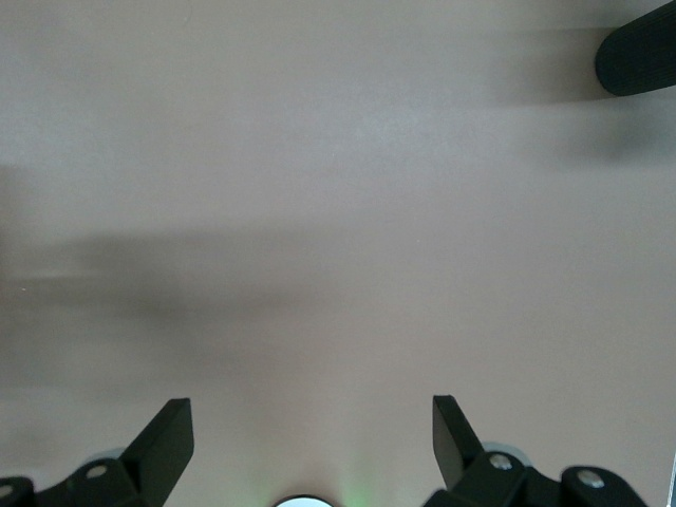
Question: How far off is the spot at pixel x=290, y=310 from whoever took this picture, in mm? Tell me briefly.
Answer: The spot at pixel x=290, y=310 lies at roughly 657 mm from the camera.

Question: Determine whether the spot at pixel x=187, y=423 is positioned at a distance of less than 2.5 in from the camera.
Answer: No

